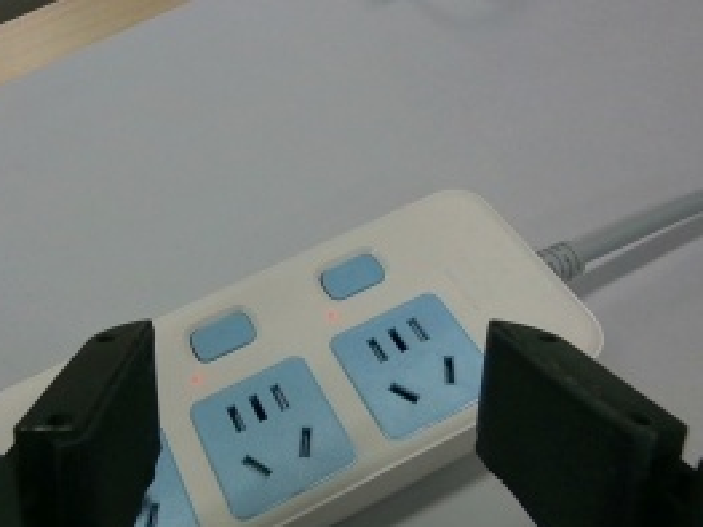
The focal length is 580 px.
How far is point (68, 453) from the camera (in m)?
0.069
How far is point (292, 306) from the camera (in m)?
0.169
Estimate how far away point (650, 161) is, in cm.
22.4
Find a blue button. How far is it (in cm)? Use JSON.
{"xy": [228, 333], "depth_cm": 16.7}
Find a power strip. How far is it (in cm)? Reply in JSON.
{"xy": [322, 359], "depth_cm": 15.9}
